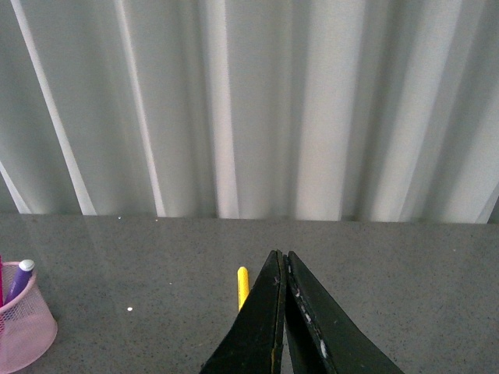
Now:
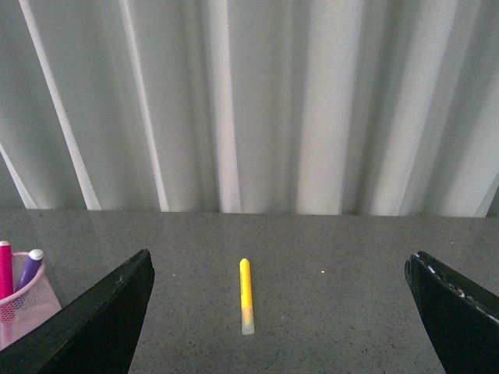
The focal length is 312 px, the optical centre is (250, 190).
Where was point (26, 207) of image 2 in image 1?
[20, 212]
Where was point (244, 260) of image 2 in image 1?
[242, 268]
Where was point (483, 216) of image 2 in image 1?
[485, 222]
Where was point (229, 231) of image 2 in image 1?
[227, 238]
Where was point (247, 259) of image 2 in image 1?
[245, 267]
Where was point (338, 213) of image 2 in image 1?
[338, 219]
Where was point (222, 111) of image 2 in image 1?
[220, 115]
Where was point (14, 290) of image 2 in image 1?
[4, 302]
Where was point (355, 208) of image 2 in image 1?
[355, 214]
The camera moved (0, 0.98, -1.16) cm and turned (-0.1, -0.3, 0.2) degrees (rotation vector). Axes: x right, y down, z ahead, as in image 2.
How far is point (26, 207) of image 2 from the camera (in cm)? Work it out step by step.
Same point in image 1: (20, 212)
Lens distortion: small
Without the rotation = (20, 212) rotated by (0.1, 0.3, -0.2) degrees = (23, 212)
Disparity in y = 212 - 207 = 5 px, too small to triangulate
Depth by eye ≈ 68.8 cm
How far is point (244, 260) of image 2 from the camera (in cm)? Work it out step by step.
Same point in image 1: (242, 268)
Lens distortion: small
Without the rotation = (242, 268) rotated by (0.1, 0.3, -0.2) degrees = (244, 267)
Disparity in y = 267 - 260 = 7 px, too small to triangulate
Depth by eye ≈ 50.9 cm
